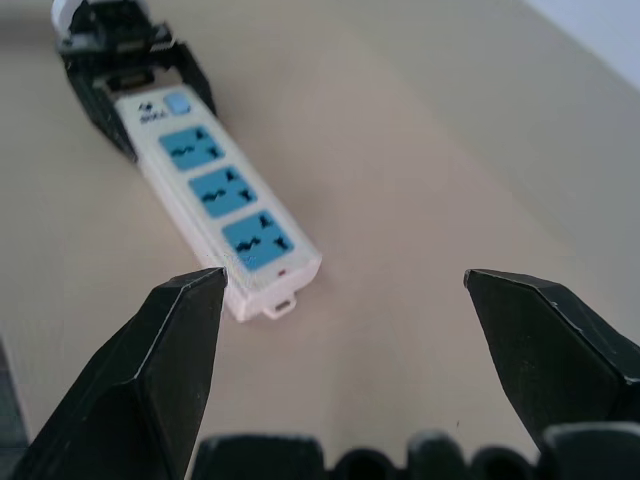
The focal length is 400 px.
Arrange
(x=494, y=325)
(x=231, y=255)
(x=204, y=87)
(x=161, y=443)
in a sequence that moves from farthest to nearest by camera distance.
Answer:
(x=204, y=87)
(x=231, y=255)
(x=494, y=325)
(x=161, y=443)

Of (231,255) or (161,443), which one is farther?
(231,255)

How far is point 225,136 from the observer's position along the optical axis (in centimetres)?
27.7

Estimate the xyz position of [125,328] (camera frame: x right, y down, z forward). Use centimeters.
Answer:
(-3.2, 1.5, 6.6)

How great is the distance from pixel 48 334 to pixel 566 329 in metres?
0.24

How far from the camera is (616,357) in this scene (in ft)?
0.20

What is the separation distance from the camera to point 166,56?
295 mm

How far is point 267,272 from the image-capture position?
0.751 feet

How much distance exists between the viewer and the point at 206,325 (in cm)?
8.8

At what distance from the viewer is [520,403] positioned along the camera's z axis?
80 mm

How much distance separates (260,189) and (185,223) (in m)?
0.05

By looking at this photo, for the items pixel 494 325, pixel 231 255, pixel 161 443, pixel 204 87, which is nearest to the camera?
pixel 161 443

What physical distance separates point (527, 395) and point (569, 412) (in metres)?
0.01

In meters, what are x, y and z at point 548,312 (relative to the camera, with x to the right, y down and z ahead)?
(0.042, 0.013, 0.071)

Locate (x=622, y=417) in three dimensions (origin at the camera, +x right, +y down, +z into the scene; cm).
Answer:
(4.7, 2.8, 6.0)

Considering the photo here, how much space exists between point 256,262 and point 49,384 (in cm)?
12.3

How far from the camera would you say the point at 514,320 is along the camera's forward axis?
0.08m

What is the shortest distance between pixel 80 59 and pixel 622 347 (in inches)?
12.50

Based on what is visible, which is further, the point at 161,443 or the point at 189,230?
the point at 189,230

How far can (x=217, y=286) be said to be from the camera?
0.10m

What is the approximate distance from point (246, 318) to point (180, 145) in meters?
0.12

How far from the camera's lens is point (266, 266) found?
0.756 ft

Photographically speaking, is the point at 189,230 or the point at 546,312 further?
the point at 189,230
